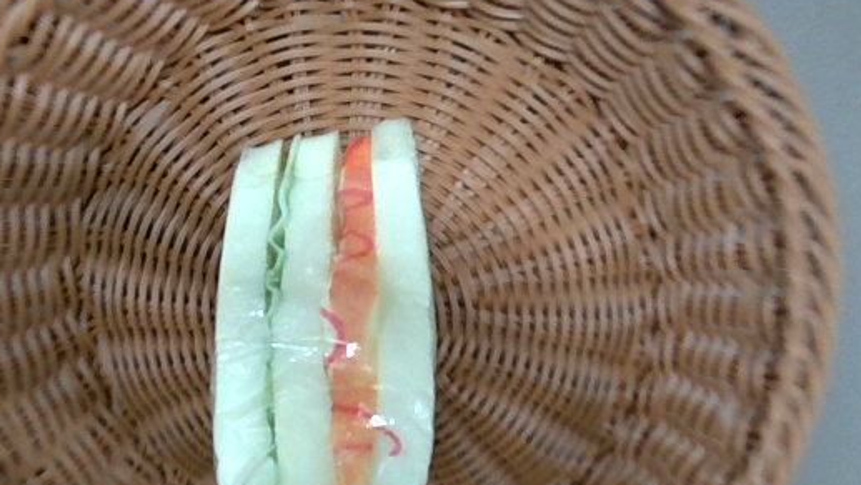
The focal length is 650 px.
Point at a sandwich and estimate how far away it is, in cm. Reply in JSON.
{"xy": [327, 397], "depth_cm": 14.2}
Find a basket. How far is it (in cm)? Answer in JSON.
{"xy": [640, 230], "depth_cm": 23.4}
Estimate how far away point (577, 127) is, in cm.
22.4
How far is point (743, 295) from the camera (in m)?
0.206
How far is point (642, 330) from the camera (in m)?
0.241
